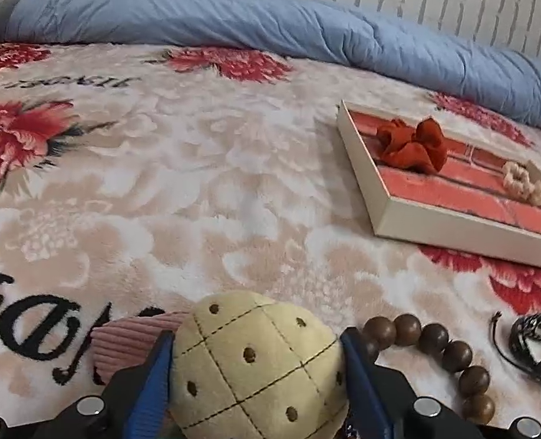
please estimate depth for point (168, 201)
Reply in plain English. That's 26.9 centimetres.
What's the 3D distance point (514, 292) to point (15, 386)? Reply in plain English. 35.3 centimetres or so.
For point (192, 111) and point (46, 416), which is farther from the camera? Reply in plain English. Farther: point (192, 111)
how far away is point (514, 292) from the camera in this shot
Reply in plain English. That's 25.3 centimetres.
